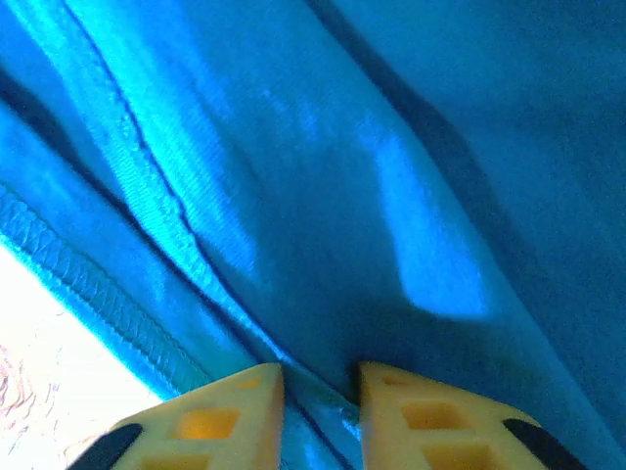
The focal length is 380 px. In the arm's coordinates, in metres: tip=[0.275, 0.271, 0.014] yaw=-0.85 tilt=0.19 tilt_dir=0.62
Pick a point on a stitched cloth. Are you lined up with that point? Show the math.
Stitched cloth: pixel (342, 147)
Going straight down, the gripper lands at: (320, 380)
Error right in the picture ~ 0.005 m
Error up in the picture ~ 0.056 m
Picture right, in the arm's axes = (cos(yaw), sin(yaw)) = (cos(-0.85), sin(-0.85)) = (0.660, -0.751)
Picture up, in the arm's axes = (-sin(yaw), cos(yaw)) = (0.751, 0.660)
Move = error right * picture right + error up * picture up = 0.005 * (0.660, -0.751) + 0.056 * (0.751, 0.660) = (0.045, 0.033) m
Goal = tip + move = (0.275, 0.271) + (0.045, 0.033) = (0.320, 0.304) m
Distance to move = sqrt(0.045**2 + 0.033**2) = 0.056 m
Lined up (within 0.02 m)? 0.056 >= 0.02, so no
